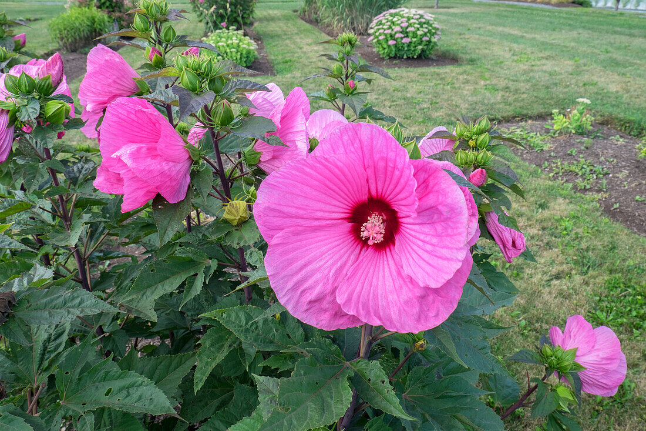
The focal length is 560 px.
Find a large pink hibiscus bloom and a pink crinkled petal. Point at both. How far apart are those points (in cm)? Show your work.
Large pink hibiscus bloom: at (364, 234), depth ≈ 55.7 cm
Pink crinkled petal: at (433, 227), depth ≈ 51.3 cm
Offset across the image ≈ 6.0 cm
Depth offset = 55.7 − 51.3 = 4.4 cm
Distance = √(offset across the image² + depth offset²) = √(6.0² + 4.4²) = 7.4 cm
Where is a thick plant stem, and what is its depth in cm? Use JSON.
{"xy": [355, 394], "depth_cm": 72.7}
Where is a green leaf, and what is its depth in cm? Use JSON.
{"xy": [58, 306], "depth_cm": 69.3}
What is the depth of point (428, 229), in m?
0.518
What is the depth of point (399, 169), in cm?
51.3
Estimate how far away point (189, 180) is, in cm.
71.4
